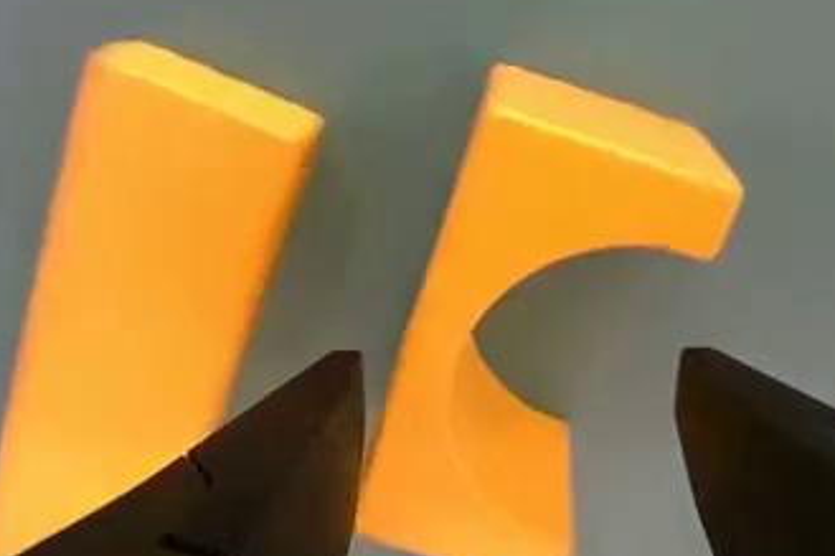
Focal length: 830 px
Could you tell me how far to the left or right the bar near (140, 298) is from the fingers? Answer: Should be 5.5 centimeters left.
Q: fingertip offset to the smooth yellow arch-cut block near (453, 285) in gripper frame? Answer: Move 1.1 centimeters left, 1.8 centimeters up and 0.6 centimeters back.
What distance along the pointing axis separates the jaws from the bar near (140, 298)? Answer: Approximately 1.0 centimeters.
